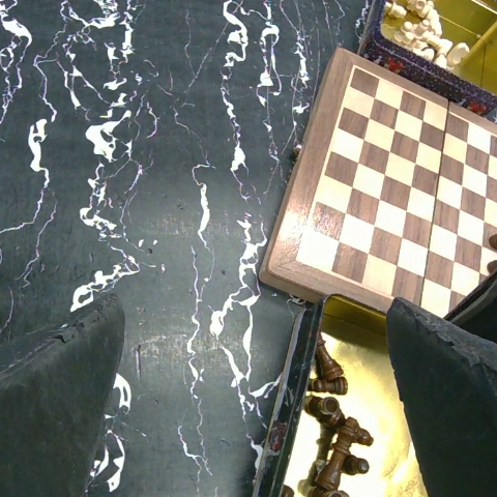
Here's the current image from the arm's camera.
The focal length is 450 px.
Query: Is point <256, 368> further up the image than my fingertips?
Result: No.
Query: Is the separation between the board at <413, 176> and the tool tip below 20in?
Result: yes
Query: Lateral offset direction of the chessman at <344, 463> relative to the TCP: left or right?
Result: Pretty sure it's right.
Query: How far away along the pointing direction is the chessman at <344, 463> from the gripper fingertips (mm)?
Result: That'd be 13mm.
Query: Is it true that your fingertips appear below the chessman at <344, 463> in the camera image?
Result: No.
